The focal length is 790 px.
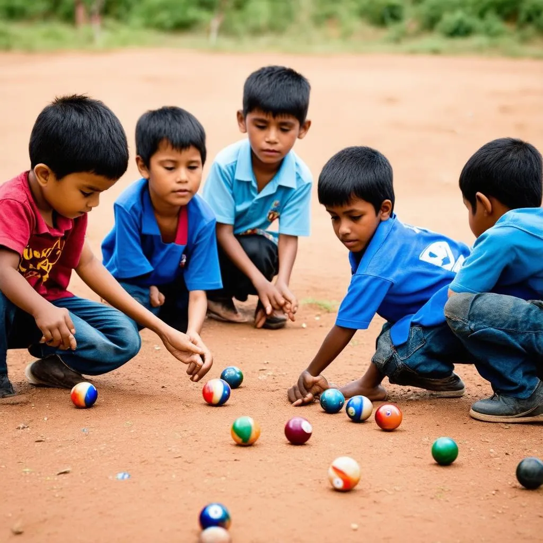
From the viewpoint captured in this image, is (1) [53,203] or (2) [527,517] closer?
(2) [527,517]

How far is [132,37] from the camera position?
28.0m

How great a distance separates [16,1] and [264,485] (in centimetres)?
3276

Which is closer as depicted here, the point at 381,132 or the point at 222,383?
the point at 222,383

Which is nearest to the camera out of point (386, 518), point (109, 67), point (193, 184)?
point (386, 518)

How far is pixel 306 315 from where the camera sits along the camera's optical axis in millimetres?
6906

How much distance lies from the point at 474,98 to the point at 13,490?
16.0 meters

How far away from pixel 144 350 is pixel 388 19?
2494 cm

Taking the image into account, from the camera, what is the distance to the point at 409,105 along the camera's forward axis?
57.6 feet

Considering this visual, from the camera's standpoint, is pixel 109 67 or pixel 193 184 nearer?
pixel 193 184

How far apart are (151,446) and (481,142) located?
12433 millimetres

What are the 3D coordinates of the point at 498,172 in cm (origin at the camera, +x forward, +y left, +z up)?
(434, -124, 54)

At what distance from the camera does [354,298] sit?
448cm

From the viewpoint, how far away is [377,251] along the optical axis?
457 cm

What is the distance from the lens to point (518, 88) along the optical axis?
18.4 meters

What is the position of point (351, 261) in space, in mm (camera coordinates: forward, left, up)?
(4840, -490, 60)

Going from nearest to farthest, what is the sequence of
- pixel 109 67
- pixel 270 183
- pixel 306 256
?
pixel 270 183 < pixel 306 256 < pixel 109 67

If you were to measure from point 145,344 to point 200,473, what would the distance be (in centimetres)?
269

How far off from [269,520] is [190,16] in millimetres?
29805

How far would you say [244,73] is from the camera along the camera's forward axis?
20719 mm

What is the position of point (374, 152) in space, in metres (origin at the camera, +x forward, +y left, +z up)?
(4.82, -0.62, 0.72)

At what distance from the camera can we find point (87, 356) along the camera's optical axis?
15.8 ft

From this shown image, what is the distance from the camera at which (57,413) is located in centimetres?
438
